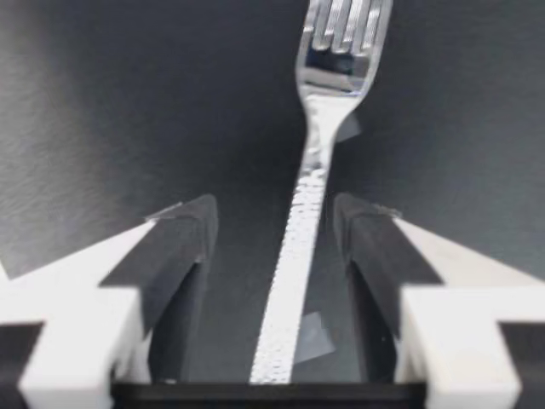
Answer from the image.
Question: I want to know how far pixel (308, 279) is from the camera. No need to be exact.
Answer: Roughly 21 cm.

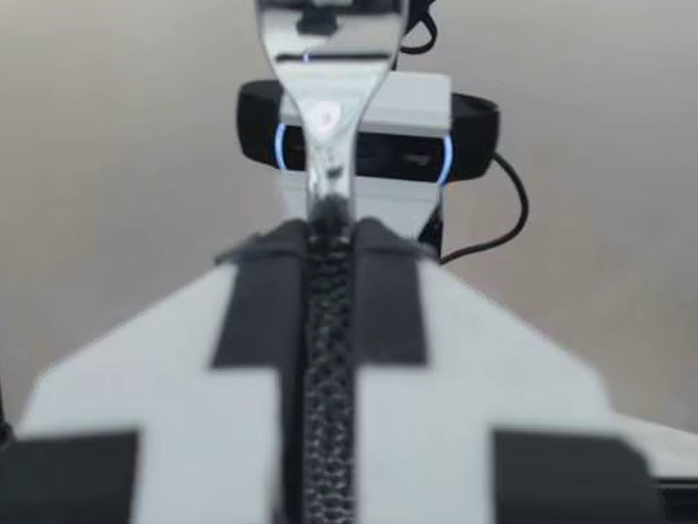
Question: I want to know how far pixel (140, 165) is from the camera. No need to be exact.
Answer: Roughly 75 cm.

